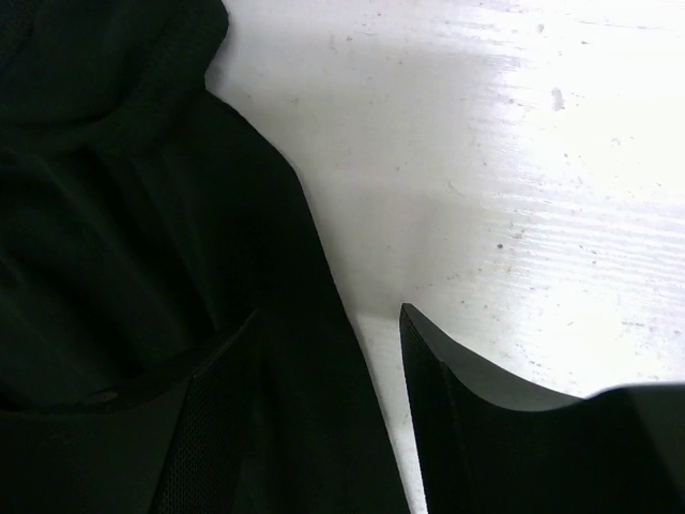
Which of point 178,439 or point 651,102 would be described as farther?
point 651,102

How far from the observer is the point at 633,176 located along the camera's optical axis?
0.12 meters

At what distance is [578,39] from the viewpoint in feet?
0.37

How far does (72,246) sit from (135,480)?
13.6cm

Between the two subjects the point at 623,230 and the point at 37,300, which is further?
the point at 37,300

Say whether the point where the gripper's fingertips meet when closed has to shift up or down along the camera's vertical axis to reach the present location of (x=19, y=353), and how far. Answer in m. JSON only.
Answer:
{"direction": "down", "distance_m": 0.023}

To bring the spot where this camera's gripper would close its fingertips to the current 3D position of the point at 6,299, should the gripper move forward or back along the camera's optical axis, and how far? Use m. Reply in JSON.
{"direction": "forward", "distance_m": 0.021}

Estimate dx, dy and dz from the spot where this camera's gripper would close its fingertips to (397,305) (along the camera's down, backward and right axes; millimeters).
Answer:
(-3, -3, 24)

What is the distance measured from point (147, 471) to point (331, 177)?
10.2cm

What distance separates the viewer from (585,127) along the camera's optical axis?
119 millimetres

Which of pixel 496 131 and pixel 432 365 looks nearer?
pixel 432 365

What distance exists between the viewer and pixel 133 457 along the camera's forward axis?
61 mm

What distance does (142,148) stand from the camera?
0.14 metres

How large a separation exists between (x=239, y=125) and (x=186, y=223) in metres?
0.04

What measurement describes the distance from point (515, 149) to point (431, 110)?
28mm

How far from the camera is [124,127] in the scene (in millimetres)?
134

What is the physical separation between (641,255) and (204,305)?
5.98 inches

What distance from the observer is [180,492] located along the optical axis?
0.252 feet

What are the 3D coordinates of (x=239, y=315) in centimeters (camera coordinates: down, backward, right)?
(2.1, -16.0, -4.0)

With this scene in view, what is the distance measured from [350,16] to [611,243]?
105mm

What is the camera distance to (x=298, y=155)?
14.2 centimetres

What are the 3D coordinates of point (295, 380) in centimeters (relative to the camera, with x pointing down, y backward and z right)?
(4.8, -16.8, -1.9)

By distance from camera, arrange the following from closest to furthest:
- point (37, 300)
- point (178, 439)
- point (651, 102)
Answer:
point (178, 439) → point (651, 102) → point (37, 300)

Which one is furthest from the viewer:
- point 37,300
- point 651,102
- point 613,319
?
point 37,300

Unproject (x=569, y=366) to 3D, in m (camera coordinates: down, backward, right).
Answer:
(0.037, -0.144, 0.078)

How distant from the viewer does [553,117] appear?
12.0cm

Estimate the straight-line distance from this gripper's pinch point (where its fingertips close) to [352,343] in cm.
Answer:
1.7
